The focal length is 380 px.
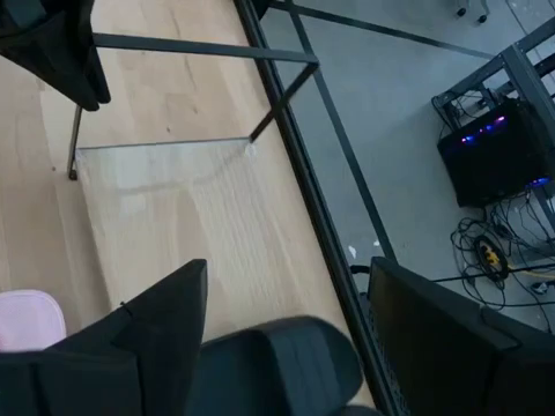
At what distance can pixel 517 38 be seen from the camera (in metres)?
4.258

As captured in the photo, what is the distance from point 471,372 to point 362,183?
1.918 m

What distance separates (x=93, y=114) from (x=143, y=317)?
399mm

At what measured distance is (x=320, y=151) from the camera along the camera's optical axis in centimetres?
185.7

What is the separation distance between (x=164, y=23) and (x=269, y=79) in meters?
0.167

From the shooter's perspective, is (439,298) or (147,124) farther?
(147,124)

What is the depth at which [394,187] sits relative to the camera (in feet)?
6.804

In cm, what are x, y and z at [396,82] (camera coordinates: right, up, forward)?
(77.1, 82.4, 253.0)

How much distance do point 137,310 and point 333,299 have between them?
1.434ft

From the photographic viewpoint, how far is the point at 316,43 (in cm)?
221.7

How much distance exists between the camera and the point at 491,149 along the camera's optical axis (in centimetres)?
223.7

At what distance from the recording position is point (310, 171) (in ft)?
1.742

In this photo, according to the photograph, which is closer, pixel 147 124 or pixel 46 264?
pixel 46 264

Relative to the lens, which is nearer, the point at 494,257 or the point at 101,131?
the point at 101,131

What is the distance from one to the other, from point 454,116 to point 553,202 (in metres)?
0.802

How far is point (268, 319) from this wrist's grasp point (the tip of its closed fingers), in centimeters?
33.0

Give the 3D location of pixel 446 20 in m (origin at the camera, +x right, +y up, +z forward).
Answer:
(1.486, 1.659, 3.424)

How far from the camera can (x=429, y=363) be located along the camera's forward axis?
78 mm

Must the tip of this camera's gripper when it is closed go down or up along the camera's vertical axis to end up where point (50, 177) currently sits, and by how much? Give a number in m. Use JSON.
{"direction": "up", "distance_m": 0.050}

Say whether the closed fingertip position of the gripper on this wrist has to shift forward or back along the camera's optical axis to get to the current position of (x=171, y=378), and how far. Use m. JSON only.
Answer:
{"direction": "back", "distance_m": 0.037}

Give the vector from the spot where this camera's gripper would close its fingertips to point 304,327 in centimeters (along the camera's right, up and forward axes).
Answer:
(2.2, -8.9, 23.2)

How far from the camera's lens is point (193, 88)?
1.619 ft

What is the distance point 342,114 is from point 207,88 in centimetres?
166.9

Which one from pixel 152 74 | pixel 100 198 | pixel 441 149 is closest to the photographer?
pixel 100 198

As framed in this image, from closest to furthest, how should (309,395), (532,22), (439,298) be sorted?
(439,298), (309,395), (532,22)

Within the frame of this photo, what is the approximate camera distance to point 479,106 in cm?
268.3

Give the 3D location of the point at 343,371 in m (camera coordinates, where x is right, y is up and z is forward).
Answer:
(0.060, -0.150, 0.348)
